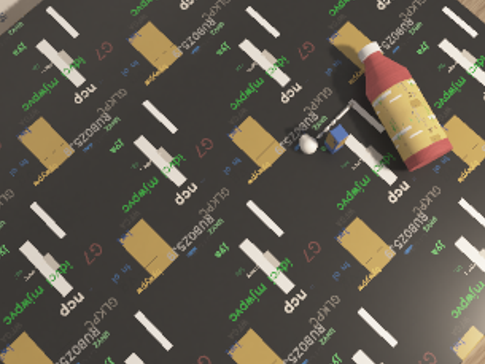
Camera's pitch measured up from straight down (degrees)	13
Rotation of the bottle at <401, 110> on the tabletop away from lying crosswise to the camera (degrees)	64
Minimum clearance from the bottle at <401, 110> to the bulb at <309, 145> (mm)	90
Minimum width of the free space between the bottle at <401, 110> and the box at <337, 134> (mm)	57
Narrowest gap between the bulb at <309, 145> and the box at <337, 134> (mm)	12
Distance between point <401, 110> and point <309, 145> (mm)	127
